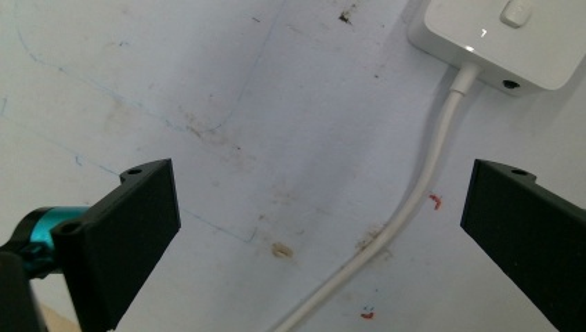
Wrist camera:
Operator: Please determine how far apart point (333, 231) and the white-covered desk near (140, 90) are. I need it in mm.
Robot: Estimated: 170 mm.
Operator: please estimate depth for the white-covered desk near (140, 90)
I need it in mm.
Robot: About 212 mm from the camera.
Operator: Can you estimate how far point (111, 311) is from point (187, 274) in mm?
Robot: roughly 178 mm
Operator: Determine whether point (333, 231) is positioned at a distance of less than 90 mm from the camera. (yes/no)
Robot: No
